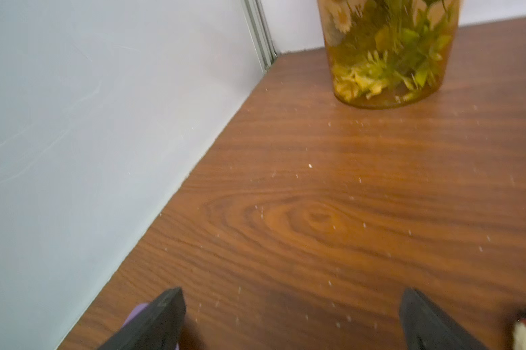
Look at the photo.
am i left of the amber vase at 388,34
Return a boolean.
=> True
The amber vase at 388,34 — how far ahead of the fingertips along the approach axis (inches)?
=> 8.2 inches
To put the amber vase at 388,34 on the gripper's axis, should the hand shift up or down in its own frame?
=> Up
